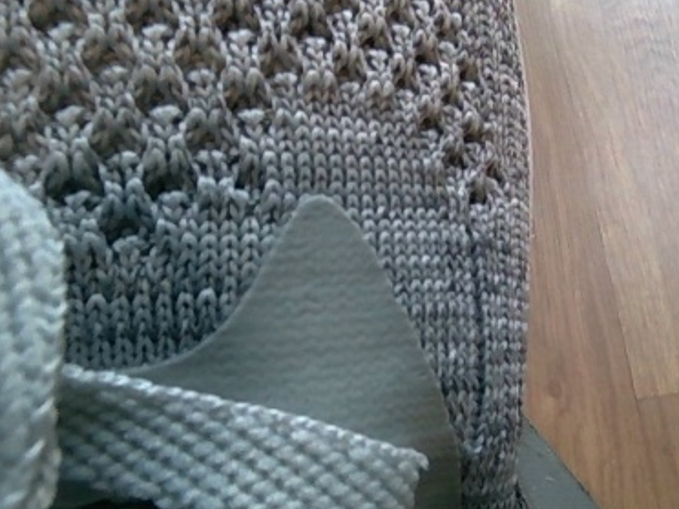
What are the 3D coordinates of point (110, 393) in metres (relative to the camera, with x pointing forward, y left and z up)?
(0.063, 0.019, -0.012)

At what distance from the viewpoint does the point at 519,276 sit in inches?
3.17

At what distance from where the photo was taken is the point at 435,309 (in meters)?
0.077

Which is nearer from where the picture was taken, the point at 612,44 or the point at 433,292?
the point at 433,292

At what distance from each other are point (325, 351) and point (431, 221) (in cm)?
1.9

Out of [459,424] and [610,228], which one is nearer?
[459,424]

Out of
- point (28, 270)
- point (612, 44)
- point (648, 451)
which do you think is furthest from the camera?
point (612, 44)

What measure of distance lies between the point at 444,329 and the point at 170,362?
0.091ft

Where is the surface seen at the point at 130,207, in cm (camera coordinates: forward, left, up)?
(7.5, 2.1, 0.5)

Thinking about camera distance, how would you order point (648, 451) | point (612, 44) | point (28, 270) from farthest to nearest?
point (612, 44) > point (648, 451) > point (28, 270)

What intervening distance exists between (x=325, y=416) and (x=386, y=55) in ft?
0.133

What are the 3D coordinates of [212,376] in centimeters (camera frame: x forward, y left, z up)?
(7.1, 1.2, -1.2)

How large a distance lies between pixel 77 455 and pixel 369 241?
0.034 metres

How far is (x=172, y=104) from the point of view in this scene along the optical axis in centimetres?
7.7

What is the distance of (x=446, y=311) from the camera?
0.253 feet

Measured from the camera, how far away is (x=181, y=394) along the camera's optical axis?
6.4 centimetres

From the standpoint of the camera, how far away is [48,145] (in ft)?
0.248

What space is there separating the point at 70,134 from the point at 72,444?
0.031 metres

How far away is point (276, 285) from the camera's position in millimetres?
74

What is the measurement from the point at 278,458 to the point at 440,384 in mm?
20

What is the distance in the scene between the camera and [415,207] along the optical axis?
7.9 centimetres

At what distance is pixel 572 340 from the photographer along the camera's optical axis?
1.660ft

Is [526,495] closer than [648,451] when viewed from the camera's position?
Yes
